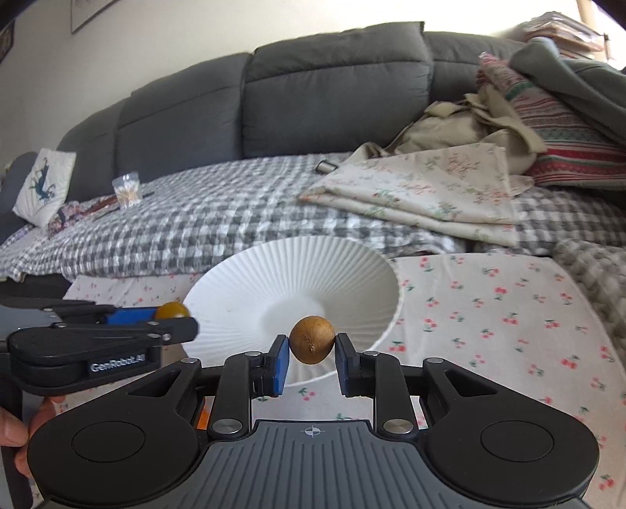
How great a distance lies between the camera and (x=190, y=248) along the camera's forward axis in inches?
15.95

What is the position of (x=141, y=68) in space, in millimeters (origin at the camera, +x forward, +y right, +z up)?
(932, -798, 935)

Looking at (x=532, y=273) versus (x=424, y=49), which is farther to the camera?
(x=424, y=49)

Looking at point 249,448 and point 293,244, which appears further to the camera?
point 293,244

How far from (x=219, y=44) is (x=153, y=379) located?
1278 mm

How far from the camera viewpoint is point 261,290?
328mm

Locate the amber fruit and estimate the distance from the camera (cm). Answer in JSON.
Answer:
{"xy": [171, 310], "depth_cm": 20.3}

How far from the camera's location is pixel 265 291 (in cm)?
32.8

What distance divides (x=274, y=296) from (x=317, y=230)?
109 mm

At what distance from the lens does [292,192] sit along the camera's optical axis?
18.48 inches

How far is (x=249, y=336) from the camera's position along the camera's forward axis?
276mm

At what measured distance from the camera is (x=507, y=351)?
209mm

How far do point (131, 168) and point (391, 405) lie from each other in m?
1.20

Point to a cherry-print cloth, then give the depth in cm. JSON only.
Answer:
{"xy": [489, 313], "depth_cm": 24.9}

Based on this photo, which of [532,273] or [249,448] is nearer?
[249,448]

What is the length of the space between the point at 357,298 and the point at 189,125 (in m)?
0.89

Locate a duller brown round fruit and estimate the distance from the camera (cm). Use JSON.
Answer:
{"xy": [312, 340], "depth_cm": 13.5}

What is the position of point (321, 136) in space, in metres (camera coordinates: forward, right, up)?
(0.749, 0.020, 0.373)

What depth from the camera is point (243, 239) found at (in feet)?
1.30

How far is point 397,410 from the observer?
0.06 meters
